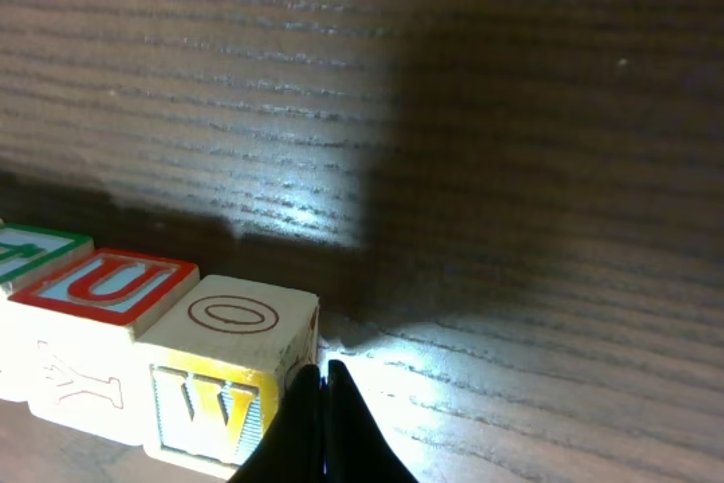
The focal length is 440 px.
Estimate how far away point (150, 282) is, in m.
0.098
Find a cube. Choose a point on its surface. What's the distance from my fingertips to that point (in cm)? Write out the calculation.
Where the fingertips would meet: at (311, 399), depth ~ 9.5 cm
Cube: at (91, 306), depth ~ 8.9 cm
Ahead = object depth - fingertip depth = 8.9 - 9.5 = -0.6 cm
Right of the fingertips ~ -4.5 cm
Down from the fingertips ~ -2.1 cm
Distance = sqrt(ahead**2 + right**2 + down**2) = sqrt((-0.6)**2 + (-4.5)**2 + (-2.1)**2) = 5.0 cm
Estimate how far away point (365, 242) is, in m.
0.094
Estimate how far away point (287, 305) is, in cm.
9.8
